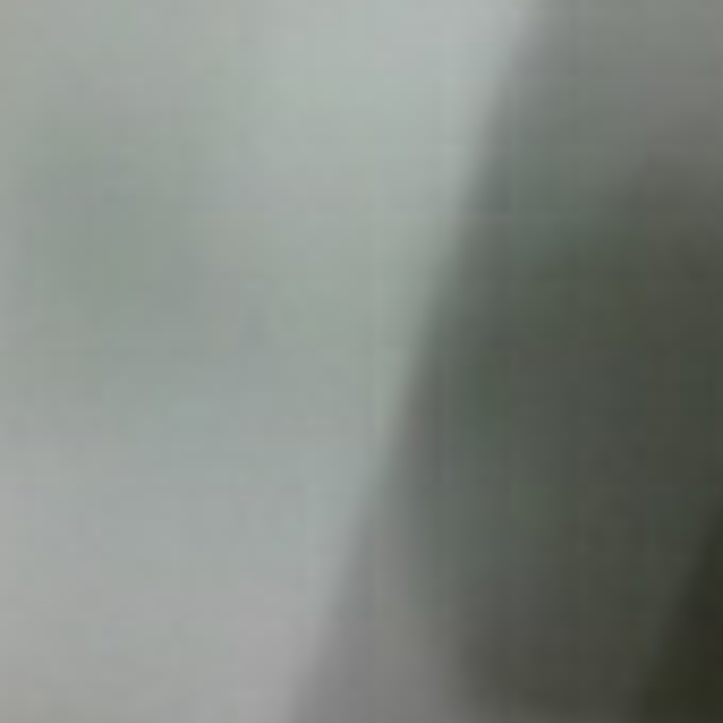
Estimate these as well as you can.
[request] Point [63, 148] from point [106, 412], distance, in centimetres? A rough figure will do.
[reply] 6 centimetres.
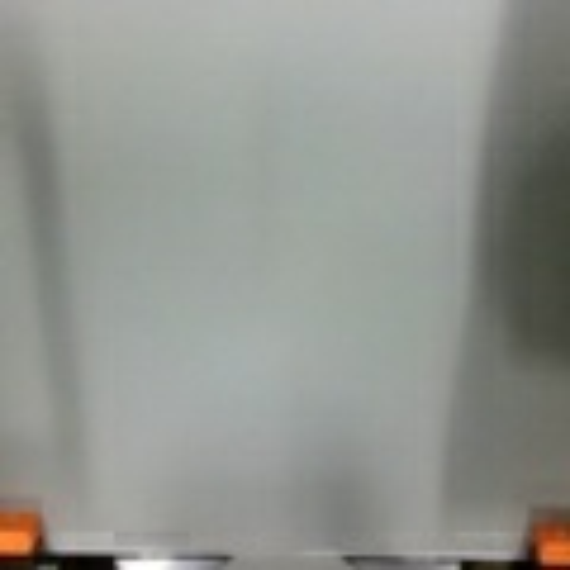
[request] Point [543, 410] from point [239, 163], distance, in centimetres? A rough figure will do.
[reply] 19 centimetres.
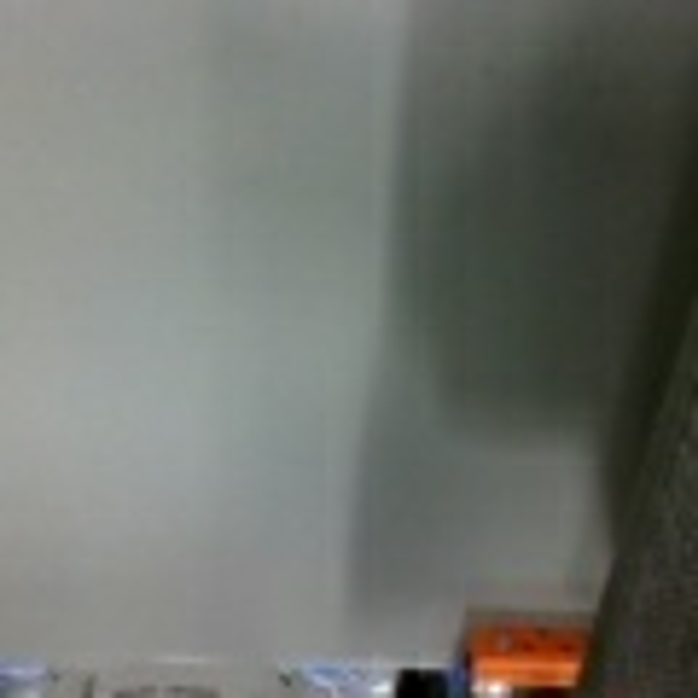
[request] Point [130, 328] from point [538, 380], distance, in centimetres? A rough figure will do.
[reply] 13 centimetres.
